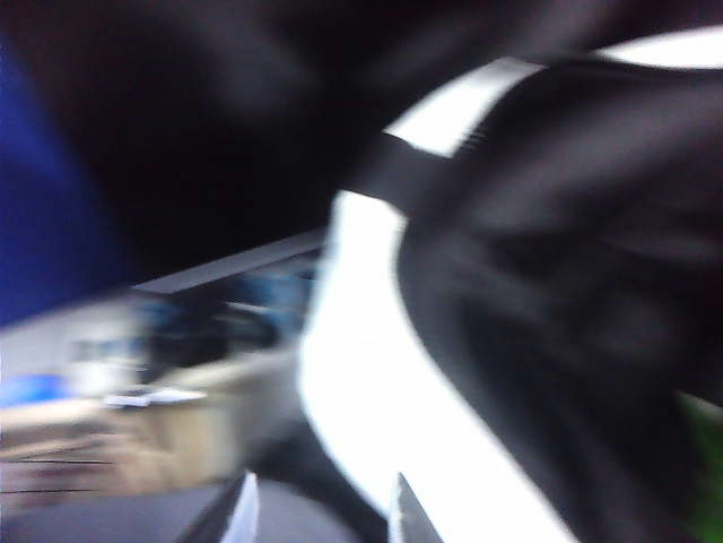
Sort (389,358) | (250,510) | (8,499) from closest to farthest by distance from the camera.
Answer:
(250,510)
(389,358)
(8,499)

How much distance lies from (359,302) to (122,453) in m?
0.163

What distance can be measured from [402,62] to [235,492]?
22.6 cm

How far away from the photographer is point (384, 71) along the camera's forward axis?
0.260 metres

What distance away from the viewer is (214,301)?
0.315m

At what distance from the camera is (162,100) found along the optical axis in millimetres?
231

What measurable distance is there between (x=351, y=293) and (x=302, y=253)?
112 millimetres

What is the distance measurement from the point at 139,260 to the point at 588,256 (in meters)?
0.246

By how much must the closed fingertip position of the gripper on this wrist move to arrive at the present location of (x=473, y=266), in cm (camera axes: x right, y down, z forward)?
(5.8, -4.1, 15.0)

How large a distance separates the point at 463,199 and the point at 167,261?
0.179 metres

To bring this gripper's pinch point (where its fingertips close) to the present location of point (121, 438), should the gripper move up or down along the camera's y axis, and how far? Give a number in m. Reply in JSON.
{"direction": "down", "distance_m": 0.050}

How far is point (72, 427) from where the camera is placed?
10.81 inches

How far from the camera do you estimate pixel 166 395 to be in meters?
0.282

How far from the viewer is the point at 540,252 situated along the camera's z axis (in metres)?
0.247

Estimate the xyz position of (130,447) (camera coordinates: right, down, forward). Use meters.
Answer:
(-0.128, 0.093, 0.275)

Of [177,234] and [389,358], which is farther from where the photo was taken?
[177,234]

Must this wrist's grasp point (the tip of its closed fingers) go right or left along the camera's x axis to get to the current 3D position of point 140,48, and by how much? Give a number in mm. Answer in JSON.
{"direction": "left", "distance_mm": 86}

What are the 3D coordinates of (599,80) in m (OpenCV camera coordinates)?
(0.109, -0.092, 0.247)

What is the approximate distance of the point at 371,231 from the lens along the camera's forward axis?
0.743 ft

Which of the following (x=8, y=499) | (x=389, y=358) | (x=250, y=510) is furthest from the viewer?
(x=8, y=499)

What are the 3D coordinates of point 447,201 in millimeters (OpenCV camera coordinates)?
(37, -34, 245)

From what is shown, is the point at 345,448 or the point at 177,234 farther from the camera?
the point at 177,234

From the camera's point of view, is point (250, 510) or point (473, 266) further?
point (473, 266)

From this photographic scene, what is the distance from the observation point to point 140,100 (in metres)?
0.227

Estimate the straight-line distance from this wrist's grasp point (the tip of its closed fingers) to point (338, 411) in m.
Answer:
0.122

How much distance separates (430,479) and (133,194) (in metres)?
0.201

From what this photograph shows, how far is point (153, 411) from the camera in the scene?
0.278 meters
